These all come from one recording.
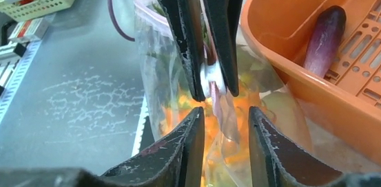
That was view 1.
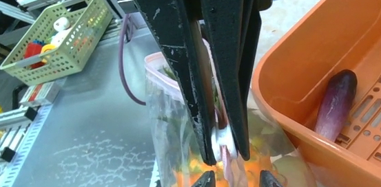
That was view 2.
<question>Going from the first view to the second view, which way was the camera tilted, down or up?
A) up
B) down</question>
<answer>A) up</answer>
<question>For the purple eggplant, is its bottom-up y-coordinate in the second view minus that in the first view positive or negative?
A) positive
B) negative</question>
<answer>B) negative</answer>
